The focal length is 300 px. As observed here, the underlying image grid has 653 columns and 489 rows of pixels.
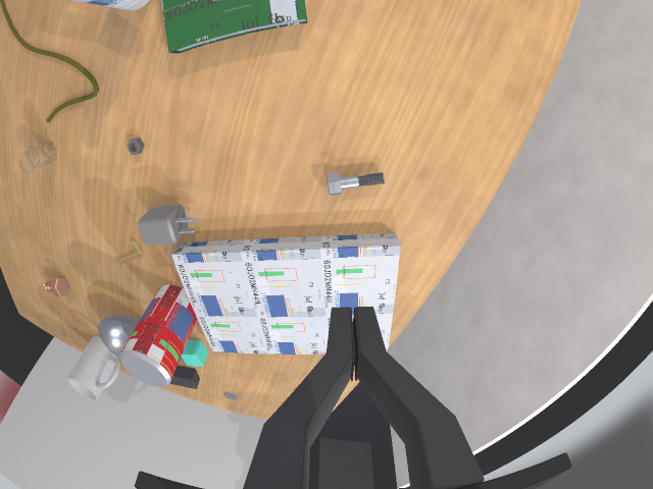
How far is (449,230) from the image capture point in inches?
12.05

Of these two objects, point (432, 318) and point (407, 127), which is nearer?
point (407, 127)

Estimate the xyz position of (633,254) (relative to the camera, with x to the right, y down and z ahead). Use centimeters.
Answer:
(39.1, 1.2, 23.0)

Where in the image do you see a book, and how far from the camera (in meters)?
[286, 288], 0.319 meters

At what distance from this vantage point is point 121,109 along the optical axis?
0.764 feet

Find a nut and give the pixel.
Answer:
(132,146)

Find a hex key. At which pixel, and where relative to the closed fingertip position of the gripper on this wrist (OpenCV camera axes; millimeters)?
(133, 254), offset (-257, -21, 197)

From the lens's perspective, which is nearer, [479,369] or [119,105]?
[119,105]

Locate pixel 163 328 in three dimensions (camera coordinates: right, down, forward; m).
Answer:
(-0.183, 0.095, 0.288)

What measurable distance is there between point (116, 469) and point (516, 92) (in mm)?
1003

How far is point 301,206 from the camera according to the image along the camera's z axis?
294 mm

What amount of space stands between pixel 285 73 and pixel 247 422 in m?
0.83

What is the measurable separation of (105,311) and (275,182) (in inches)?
14.94

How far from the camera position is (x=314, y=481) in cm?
170.5

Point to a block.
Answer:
[195,354]

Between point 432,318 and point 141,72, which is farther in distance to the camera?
point 432,318

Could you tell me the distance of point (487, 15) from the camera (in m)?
0.19

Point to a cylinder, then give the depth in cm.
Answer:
[38,157], 21.8 cm

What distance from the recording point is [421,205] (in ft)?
0.95

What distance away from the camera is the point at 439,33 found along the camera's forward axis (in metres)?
0.20

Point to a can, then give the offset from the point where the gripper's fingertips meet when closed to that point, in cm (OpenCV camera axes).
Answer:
(159, 337), offset (-19.4, 6.9, 15.3)

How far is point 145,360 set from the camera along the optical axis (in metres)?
0.25

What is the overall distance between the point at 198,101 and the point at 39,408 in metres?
0.88
